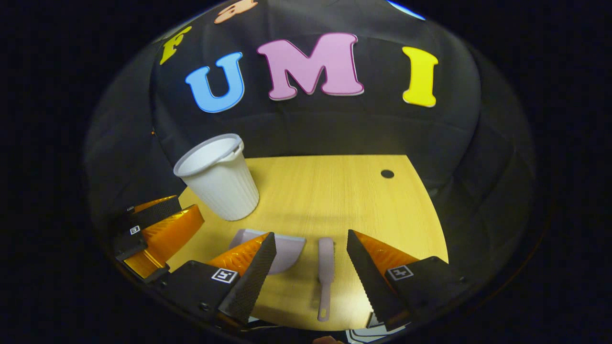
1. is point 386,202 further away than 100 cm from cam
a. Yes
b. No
b
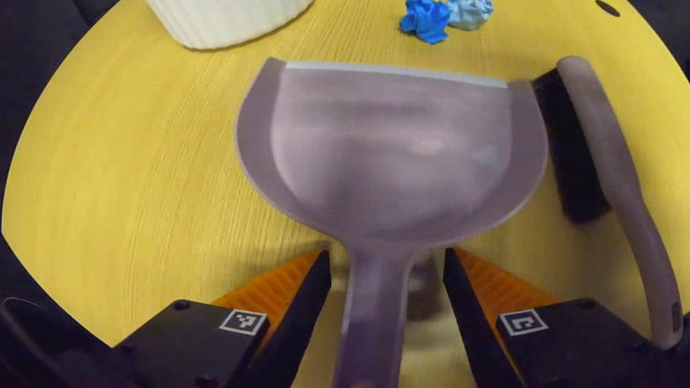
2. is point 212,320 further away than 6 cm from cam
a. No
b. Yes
b
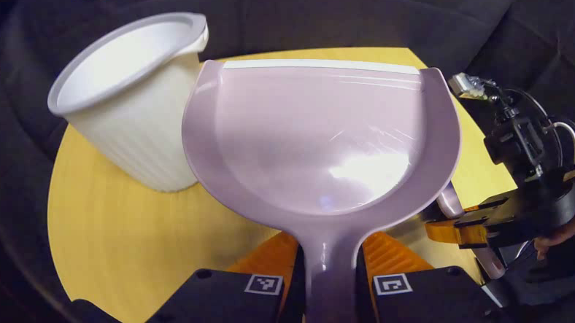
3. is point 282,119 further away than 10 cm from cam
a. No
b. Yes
b
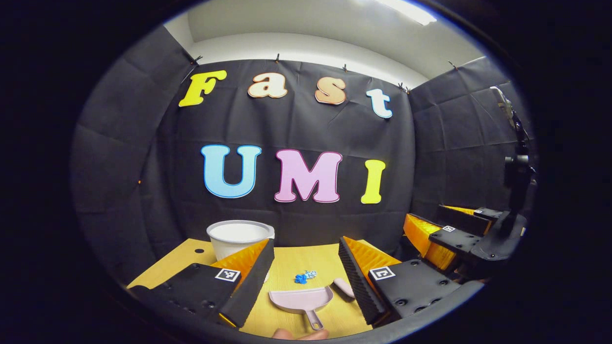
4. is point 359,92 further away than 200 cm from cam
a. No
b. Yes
a
